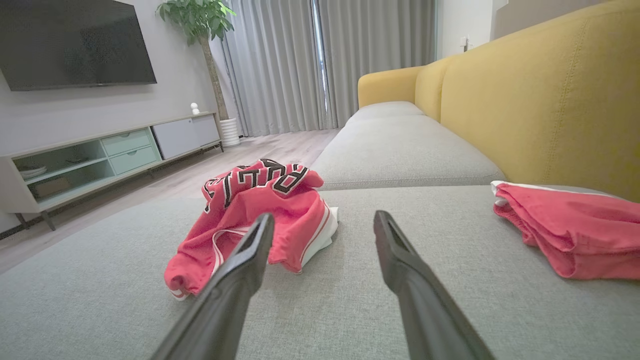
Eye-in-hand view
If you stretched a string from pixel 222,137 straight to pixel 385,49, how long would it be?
Around 8.0 feet.
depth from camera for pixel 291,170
Approximately 1.0 feet.
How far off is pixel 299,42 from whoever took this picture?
Somewhere near 11.1 feet.
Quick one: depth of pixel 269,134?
Its depth is about 13.3 feet.
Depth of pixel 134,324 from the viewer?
Its depth is about 0.8 feet.
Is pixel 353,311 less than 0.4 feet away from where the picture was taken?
Nope.
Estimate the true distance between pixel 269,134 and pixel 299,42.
4.6 feet or so.
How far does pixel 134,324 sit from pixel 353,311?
Around 0.7 feet, point to point.
